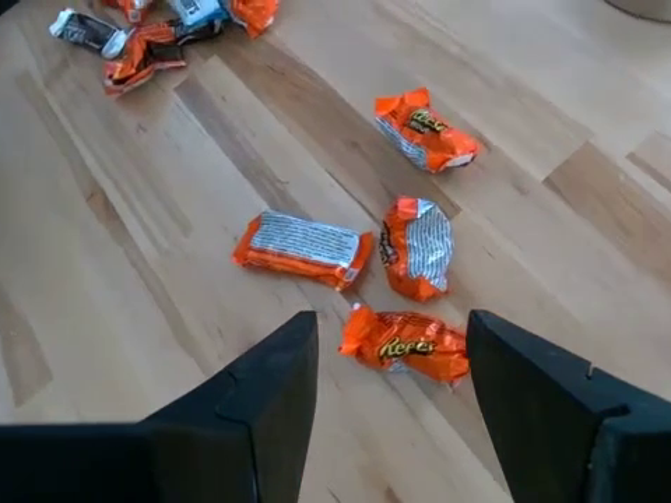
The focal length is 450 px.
which is nearer, the spot at column 537, row 97 or the spot at column 87, row 122
Use a full sentence.
Between the spot at column 537, row 97 and the spot at column 87, row 122, the one closer to the camera is the spot at column 537, row 97.

which is nearer, the spot at column 308, row 196 or the spot at column 185, row 403
Use a full sentence.
Between the spot at column 308, row 196 and the spot at column 185, row 403, the one closer to the camera is the spot at column 185, row 403.

which is nearer, the spot at column 250, row 271 or the spot at column 467, row 401
Use a full sentence.
Between the spot at column 250, row 271 and the spot at column 467, row 401, the one closer to the camera is the spot at column 467, row 401.

